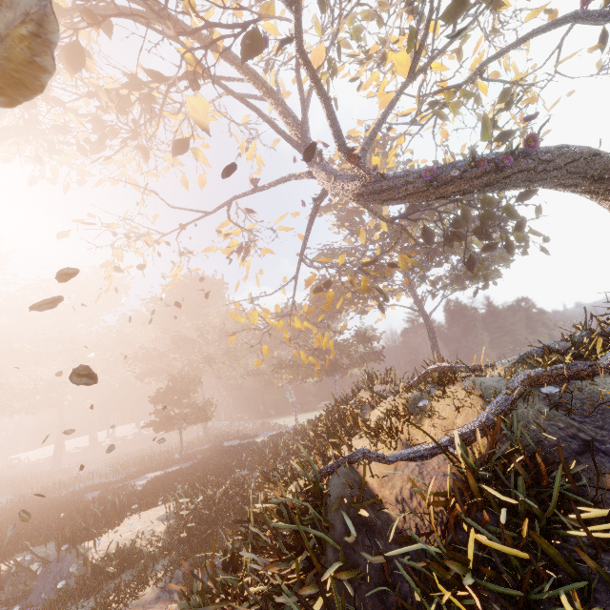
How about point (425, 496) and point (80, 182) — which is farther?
point (80, 182)

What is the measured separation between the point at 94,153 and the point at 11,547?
20.1 meters

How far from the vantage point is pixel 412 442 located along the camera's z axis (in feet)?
21.8

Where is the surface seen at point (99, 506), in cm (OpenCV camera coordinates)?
(-1187, 1165, 1762)

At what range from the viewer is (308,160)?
222 inches

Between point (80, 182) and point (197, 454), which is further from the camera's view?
point (197, 454)

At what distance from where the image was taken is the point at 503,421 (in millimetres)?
5648

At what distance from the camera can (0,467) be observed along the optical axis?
56.2 metres

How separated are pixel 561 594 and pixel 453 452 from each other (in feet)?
6.73

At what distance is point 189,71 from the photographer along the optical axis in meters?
10.8

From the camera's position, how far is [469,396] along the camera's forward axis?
6.61 meters

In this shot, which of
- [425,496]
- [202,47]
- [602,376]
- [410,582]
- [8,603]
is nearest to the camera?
[410,582]

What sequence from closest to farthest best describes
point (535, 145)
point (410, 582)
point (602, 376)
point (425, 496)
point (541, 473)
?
point (410, 582) < point (541, 473) < point (425, 496) < point (602, 376) < point (535, 145)

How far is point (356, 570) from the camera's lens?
12.6 ft

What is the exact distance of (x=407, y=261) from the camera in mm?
18578

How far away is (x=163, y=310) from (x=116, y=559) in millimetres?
41593

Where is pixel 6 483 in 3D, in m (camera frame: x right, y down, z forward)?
(-38.91, 23.27, 39.72)

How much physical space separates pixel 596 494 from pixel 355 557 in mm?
3317

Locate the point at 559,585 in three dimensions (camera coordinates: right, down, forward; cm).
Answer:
(275, 304, 331)

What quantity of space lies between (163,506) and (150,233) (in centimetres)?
1496

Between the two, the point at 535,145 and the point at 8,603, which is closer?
the point at 535,145

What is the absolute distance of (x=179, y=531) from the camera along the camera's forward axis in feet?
44.1

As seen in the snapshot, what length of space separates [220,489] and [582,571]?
15.9 m
